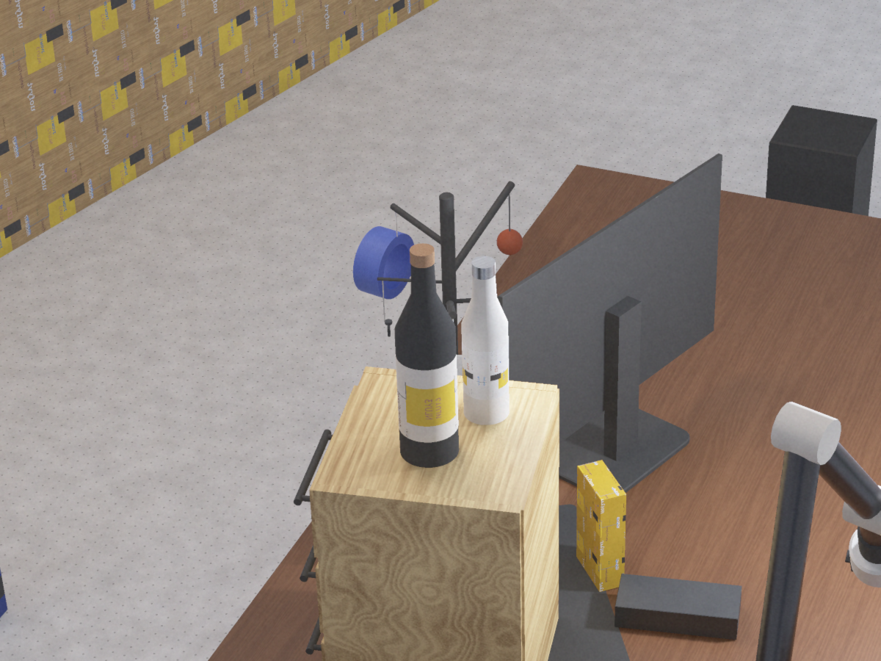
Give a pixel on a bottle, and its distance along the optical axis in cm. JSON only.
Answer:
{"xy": [484, 349], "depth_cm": 277.9}

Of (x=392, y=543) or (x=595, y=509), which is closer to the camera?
(x=392, y=543)

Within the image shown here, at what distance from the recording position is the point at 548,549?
2950 mm

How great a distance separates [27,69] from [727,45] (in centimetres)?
214.5

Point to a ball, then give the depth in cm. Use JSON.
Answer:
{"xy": [509, 241], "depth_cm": 353.7}

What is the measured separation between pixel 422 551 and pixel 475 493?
0.105 metres

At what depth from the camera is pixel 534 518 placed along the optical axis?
2.790 metres

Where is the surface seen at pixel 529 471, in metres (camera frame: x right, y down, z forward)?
(0.113, 0.179, 2.758)

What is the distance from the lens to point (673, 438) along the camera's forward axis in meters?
3.466

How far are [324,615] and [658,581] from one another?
541mm

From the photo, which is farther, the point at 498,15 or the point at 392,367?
the point at 498,15

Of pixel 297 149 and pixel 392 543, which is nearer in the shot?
pixel 392 543

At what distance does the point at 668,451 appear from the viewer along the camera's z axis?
343.9cm

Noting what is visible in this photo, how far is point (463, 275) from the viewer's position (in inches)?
212.92

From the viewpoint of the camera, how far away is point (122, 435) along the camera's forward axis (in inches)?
192.25

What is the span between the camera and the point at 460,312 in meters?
5.266

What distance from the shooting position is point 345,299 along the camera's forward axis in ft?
17.486

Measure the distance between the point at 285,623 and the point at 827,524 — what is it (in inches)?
32.80

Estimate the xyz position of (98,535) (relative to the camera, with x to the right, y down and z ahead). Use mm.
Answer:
(-720, 431, 4585)
